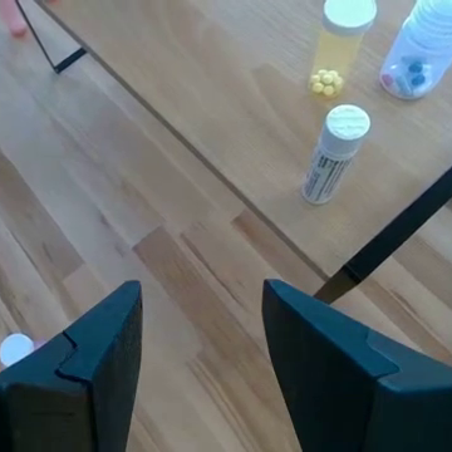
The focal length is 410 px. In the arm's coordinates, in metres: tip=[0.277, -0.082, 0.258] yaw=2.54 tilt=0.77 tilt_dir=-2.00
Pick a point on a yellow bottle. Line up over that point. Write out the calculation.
Yellow bottle: pixel (344, 45)
Going straight down, the gripper lands at: (233, 367)
Gap right in the picture ~ 0.074 m
Gap up in the picture ~ 0.155 m
Picture right, in the arm's axes = (cos(yaw), sin(yaw)) = (cos(2.54), sin(2.54)) = (-0.824, 0.566)
Picture up, in the arm's axes = (-sin(yaw), cos(yaw)) = (-0.566, -0.824)
Move = gap right * picture right + gap up * picture up = 0.074 * (-0.824, 0.566) + 0.155 * (-0.566, -0.824) = (-0.149, -0.086) m
New position = tip + move = (0.277, -0.082) + (-0.149, -0.086) = (0.128, -0.168) m
Distance to move = sqrt((-0.149)**2 + (-0.086)**2) = 0.172 m
Lined up before the move (within 0.02 m)? 0.172 >= 0.02, so no
